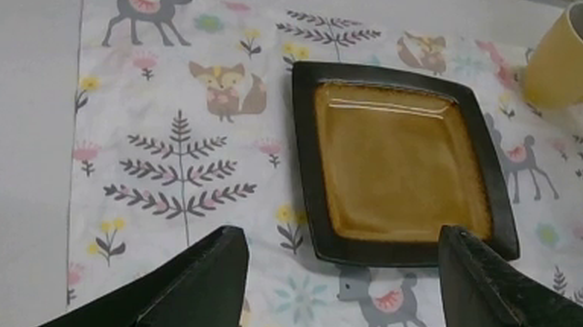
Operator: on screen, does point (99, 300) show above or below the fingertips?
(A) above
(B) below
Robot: B
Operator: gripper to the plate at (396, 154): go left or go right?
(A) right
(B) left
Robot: A
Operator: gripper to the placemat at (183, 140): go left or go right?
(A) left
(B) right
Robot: A
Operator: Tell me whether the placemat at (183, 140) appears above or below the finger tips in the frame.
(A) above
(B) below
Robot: A
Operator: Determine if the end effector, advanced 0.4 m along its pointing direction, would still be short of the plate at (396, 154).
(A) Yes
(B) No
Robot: B
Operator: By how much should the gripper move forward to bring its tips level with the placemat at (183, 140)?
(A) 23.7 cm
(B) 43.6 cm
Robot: A
